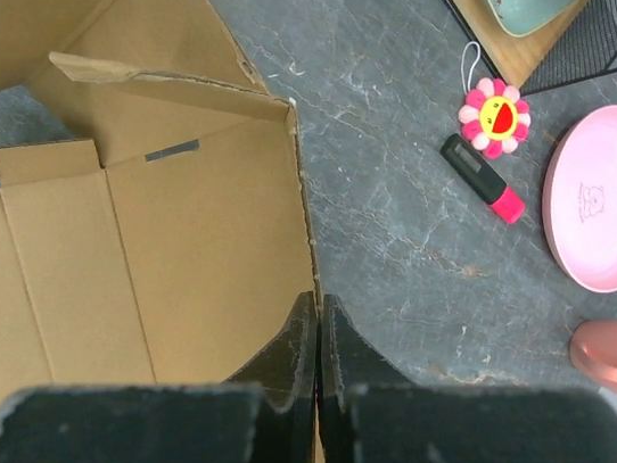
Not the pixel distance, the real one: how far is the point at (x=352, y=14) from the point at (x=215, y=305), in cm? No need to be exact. 27 cm
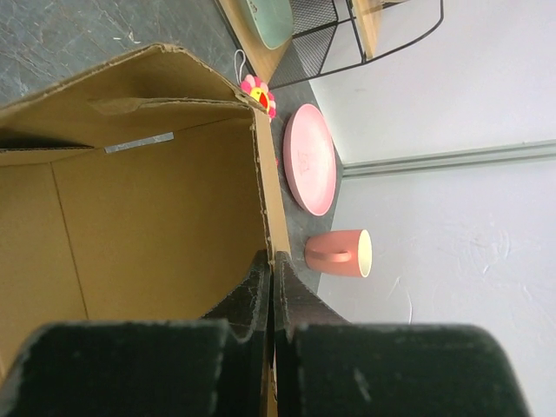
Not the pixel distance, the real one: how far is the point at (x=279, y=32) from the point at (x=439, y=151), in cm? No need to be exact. 47 cm
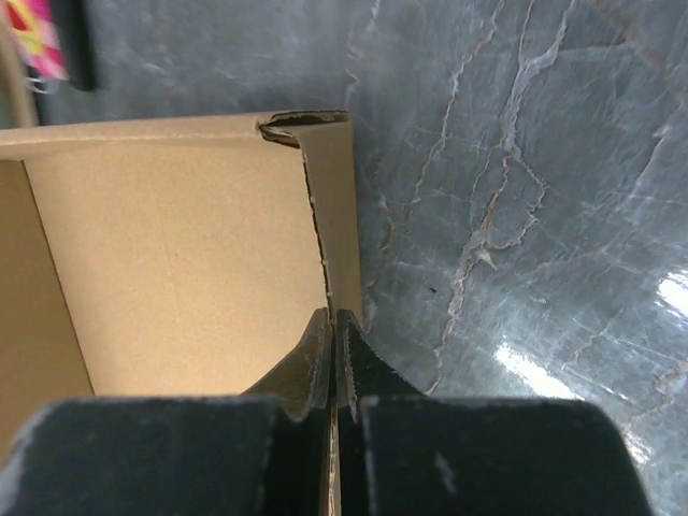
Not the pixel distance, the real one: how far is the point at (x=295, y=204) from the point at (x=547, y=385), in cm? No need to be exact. 12 cm
